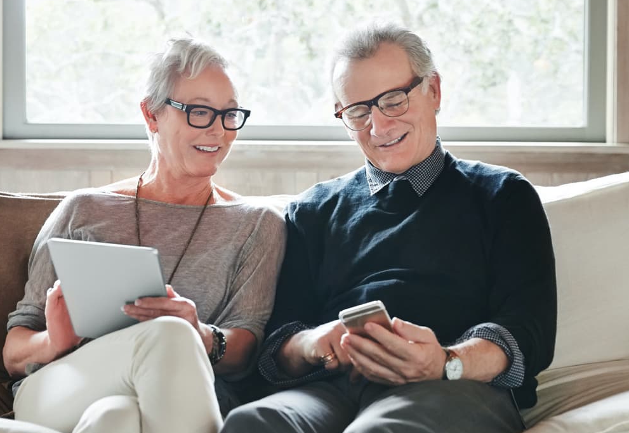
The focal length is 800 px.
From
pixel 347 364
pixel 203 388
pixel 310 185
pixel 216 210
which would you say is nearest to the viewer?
pixel 203 388

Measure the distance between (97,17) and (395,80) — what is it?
1368 mm

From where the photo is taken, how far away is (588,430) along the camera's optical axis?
1294mm

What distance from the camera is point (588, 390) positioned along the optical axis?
63.5 inches

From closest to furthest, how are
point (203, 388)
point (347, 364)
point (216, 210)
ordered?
point (203, 388) → point (347, 364) → point (216, 210)

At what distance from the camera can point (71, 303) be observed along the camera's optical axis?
142 centimetres

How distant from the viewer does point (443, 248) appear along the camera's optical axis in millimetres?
1616

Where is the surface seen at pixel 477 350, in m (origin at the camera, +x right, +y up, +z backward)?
(0.29, -0.24, -1.43)

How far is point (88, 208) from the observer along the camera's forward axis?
1807mm

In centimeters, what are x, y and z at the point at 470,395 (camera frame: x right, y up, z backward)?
(27, -31, -137)

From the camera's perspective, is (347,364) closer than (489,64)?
Yes

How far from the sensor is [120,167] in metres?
2.58

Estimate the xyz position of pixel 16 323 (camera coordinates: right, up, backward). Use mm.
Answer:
(-632, -227, -1677)

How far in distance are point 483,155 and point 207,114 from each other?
3.70ft

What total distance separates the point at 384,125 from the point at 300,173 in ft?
3.03

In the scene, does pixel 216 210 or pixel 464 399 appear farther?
pixel 216 210

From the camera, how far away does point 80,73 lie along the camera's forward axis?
8.82 feet

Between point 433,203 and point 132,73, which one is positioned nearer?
point 433,203

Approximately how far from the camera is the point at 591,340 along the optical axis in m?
1.77

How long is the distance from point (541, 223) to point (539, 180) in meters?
1.07

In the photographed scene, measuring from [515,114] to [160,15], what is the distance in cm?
124

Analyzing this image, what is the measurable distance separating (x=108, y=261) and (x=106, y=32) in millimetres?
1541

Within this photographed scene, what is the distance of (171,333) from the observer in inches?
52.4
